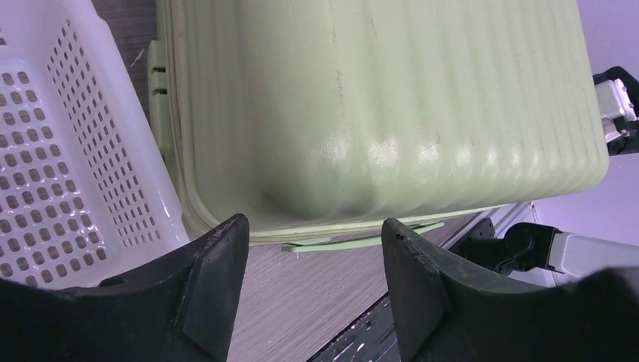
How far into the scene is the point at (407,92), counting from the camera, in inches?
Looks like 6.2 in.
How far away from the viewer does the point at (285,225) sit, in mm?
171 mm or so.
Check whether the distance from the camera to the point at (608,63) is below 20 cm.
no
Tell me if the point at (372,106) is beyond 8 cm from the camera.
yes
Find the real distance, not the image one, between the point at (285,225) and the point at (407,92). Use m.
~0.091 m
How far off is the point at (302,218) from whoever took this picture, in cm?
Approximately 14.9 cm.
